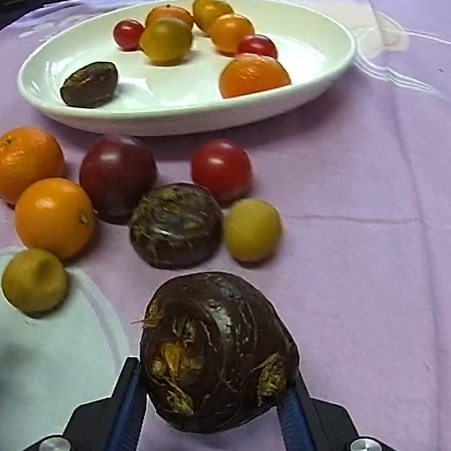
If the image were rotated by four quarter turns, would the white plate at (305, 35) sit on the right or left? Right
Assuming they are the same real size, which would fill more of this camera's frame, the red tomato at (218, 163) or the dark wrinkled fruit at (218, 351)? The dark wrinkled fruit
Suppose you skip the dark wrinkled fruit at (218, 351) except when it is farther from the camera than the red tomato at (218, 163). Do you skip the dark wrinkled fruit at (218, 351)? Yes
